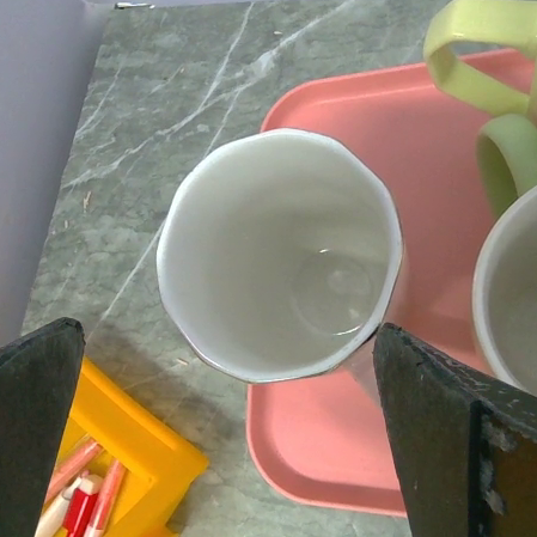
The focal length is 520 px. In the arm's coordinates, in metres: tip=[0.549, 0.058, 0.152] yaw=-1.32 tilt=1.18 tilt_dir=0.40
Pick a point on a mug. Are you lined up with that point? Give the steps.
Mug: at (279, 264)
Going straight down, the gripper lands at: (271, 345)
Gap right in the image ~ -0.012 m
Gap up in the image ~ 0.045 m
Image right, in the arm's axes = (cos(yaw), sin(yaw)) = (cos(-1.32), sin(-1.32)) = (0.248, -0.969)
Image up, in the arm's axes = (-sin(yaw), cos(yaw)) = (0.969, 0.248)
Move = gap right * image right + gap up * image up = -0.012 * (0.248, -0.969) + 0.045 * (0.969, 0.248) = (0.041, 0.023) m
Goal = tip + move = (0.549, 0.058) + (0.041, 0.023) = (0.590, 0.081) m
Length of the move = sqrt(0.041**2 + 0.023**2) = 0.047 m
Lined up (within 0.02 m)? 0.047 >= 0.02, so no
